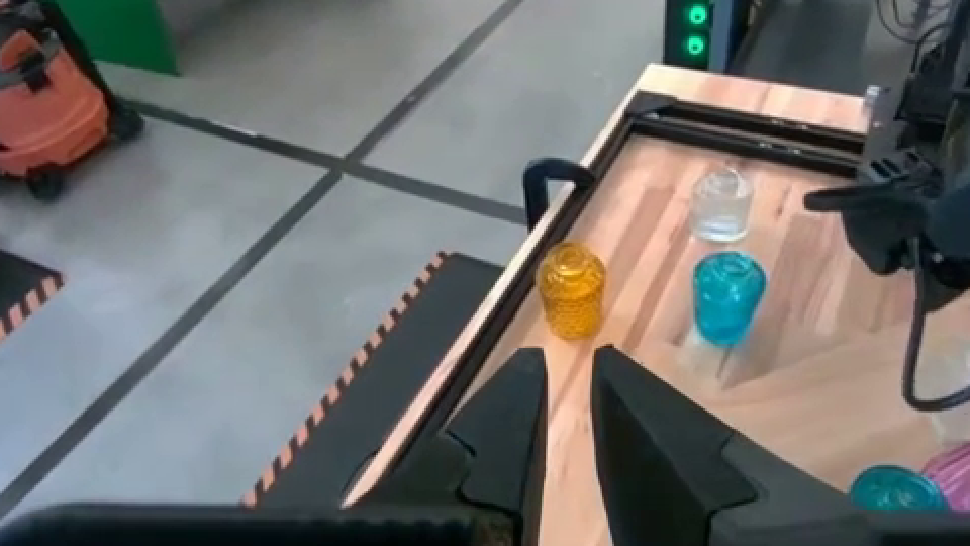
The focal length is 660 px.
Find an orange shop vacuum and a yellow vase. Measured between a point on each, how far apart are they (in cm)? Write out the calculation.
Orange shop vacuum: pixel (11, 79), depth ≈ 233.9 cm
Yellow vase: pixel (572, 269), depth ≈ 66.1 cm
Difference across the image ≈ 199.7 cm
Depth difference = 233.9 − 66.1 = 167.8 cm
Total distance = √(difference across the image² + depth difference²) = √(199.7² + 167.8²) = 260.8 cm
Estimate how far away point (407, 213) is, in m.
2.207
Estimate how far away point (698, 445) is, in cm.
7.1
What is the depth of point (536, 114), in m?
2.541
